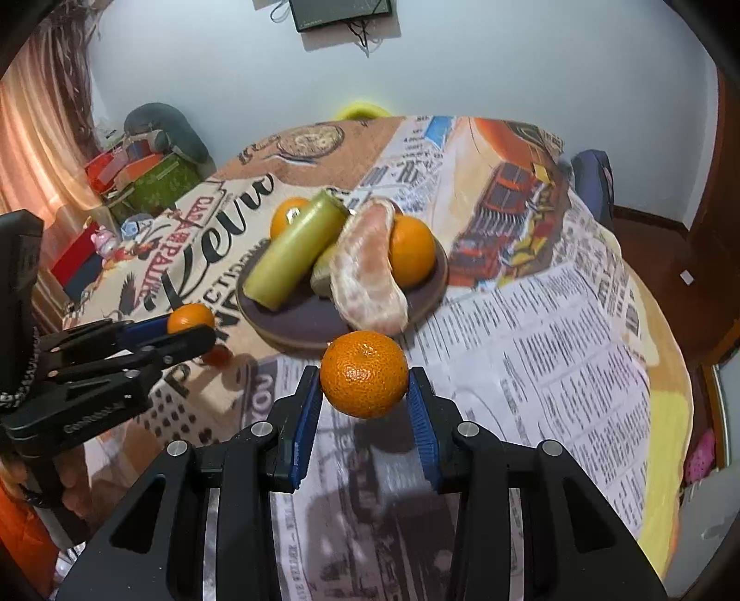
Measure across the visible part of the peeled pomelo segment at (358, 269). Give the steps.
Actual size ≈ 4.1 cm
Endpoints: (330, 273), (390, 265)
Size in the image = √((390 − 330)² + (273 − 265)²) = 61 px
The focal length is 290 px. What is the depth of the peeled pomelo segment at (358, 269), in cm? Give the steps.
Depth = focal length × actual size / size in the image = 290 × 4.1 / 61 = 19.5 cm
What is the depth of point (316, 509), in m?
0.14
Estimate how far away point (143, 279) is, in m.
0.31
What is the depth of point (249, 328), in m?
0.24
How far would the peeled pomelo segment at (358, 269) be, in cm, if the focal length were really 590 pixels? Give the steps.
Depth = focal length × actual size / size in the image = 590 × 4.1 / 61 = 39.7 cm
